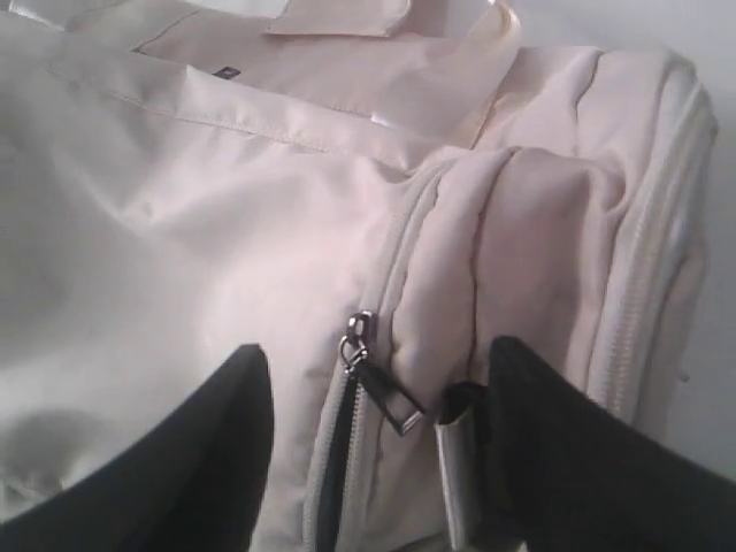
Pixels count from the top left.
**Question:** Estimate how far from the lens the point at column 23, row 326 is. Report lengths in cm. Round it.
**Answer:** 32 cm

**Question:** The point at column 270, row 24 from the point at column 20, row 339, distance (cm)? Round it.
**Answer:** 28 cm

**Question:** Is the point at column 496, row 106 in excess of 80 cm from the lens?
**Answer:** no

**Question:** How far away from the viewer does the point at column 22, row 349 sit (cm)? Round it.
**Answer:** 31 cm

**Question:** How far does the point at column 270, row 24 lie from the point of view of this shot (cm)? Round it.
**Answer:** 44 cm

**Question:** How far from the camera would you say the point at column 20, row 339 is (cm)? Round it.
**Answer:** 31 cm

